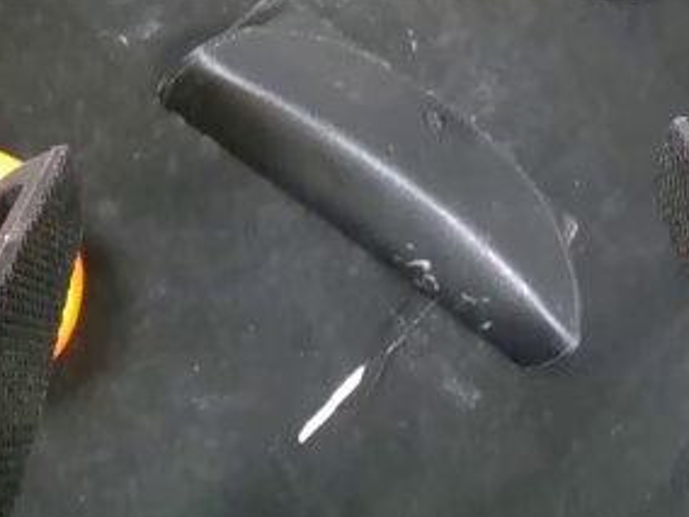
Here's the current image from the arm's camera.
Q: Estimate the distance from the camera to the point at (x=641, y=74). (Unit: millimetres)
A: 384mm
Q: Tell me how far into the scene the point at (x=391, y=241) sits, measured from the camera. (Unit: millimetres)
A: 286mm
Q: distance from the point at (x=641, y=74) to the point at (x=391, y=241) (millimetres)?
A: 182mm
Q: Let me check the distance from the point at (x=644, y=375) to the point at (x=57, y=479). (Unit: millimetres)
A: 239mm
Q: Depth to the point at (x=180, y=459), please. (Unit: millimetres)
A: 264mm
